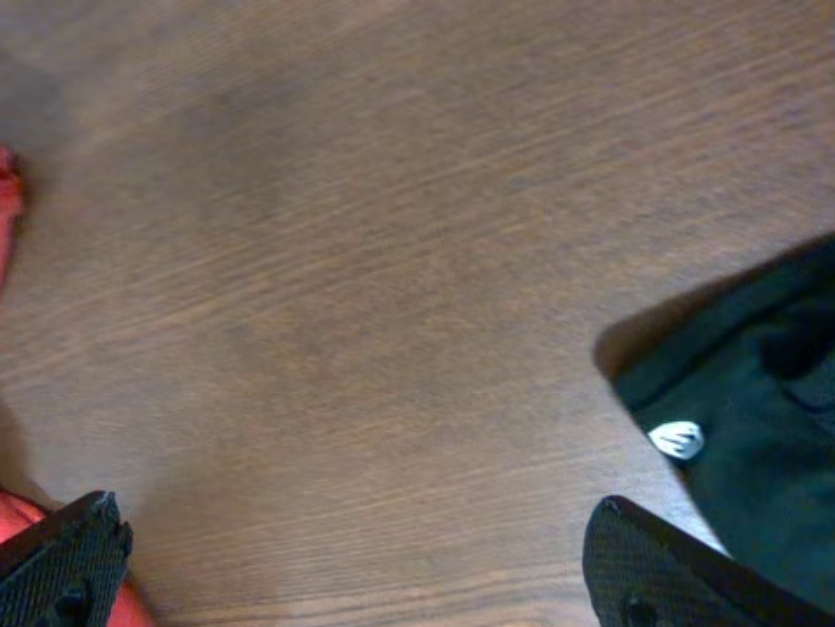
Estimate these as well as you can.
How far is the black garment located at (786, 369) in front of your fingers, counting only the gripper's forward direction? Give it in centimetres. 11.1 cm
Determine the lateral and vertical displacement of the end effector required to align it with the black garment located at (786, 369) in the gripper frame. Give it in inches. 6.3 in to the right, then 1.3 in down
